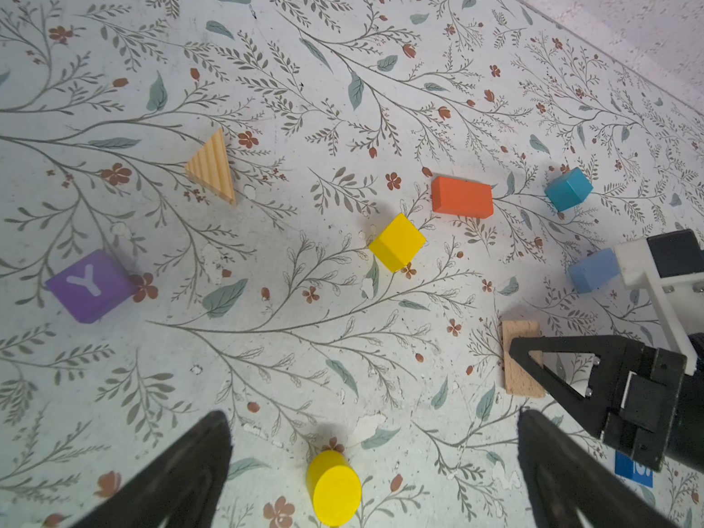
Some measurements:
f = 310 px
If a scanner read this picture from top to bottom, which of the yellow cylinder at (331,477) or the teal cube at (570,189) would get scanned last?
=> the yellow cylinder
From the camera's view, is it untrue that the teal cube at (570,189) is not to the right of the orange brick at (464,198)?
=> yes
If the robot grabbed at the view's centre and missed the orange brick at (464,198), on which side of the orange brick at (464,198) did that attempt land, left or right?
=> left
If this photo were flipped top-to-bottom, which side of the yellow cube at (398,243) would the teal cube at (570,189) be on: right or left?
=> right
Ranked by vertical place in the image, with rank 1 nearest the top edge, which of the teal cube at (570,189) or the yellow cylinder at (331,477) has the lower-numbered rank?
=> the teal cube
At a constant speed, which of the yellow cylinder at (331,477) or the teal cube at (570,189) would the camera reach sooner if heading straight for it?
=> the yellow cylinder
